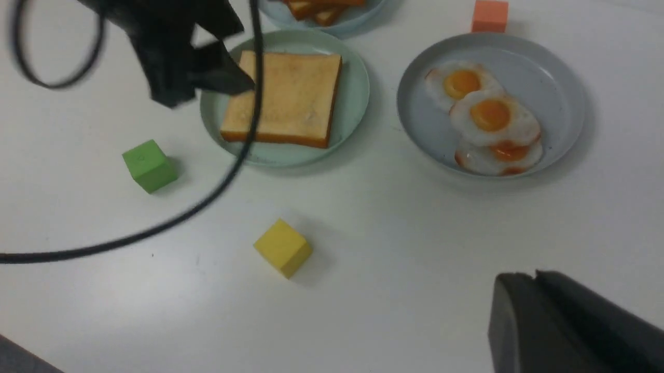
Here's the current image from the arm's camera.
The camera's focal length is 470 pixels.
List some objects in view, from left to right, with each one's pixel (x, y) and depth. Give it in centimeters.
green cube: [147, 165], 46.8 cm
yellow cube: [284, 248], 41.6 cm
bread slice: [300, 92], 50.9 cm
light green plate: [351, 100], 52.0 cm
fried egg: [450, 82], 51.2 cm
fried egg: [481, 118], 47.6 cm
fried egg: [487, 160], 46.7 cm
gray plate: [530, 73], 51.6 cm

